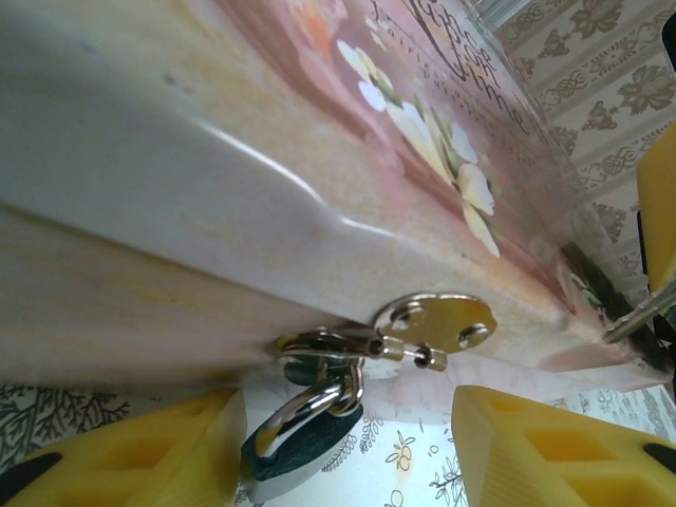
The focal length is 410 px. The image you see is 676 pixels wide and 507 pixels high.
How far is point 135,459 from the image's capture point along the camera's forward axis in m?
0.072

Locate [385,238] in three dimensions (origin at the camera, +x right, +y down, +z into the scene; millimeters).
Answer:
(5, -2, 45)

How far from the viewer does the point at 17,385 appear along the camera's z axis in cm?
8.3

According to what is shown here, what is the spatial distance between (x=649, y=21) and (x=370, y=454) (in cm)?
71.1

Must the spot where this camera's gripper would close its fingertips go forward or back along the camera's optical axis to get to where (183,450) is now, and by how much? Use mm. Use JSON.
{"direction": "back", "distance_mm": 29}

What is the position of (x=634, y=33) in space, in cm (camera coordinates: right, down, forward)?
(41.3, -31.2, 57.5)

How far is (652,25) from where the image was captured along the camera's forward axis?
1.846 ft

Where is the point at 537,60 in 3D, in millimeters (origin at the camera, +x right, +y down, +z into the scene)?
(316, -313, 659)

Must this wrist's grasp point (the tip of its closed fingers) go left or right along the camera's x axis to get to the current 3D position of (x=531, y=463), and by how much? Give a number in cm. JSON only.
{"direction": "right", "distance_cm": 2.6}

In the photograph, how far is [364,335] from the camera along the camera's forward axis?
0.070 metres

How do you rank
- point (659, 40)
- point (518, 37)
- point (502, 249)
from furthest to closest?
point (518, 37) > point (659, 40) > point (502, 249)

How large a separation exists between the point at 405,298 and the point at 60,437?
0.079 m

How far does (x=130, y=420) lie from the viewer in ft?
0.244

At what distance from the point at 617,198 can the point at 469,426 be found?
2.099 ft

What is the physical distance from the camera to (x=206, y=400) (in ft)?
0.272

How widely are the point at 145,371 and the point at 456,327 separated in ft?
0.201

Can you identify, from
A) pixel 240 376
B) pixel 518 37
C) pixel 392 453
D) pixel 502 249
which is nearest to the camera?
pixel 502 249

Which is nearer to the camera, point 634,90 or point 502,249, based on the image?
point 502,249

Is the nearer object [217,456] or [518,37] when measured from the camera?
[217,456]

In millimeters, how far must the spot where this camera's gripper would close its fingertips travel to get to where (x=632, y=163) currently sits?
655

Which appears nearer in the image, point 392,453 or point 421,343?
point 421,343

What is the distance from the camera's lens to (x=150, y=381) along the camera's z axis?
0.088 m

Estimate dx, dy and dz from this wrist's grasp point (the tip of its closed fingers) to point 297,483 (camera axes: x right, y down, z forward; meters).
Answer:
(-0.012, 0.020, 0.003)

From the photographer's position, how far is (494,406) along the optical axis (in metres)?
0.079

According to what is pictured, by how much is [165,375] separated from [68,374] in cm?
1.8

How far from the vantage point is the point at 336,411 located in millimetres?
80

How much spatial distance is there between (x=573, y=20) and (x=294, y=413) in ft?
2.508
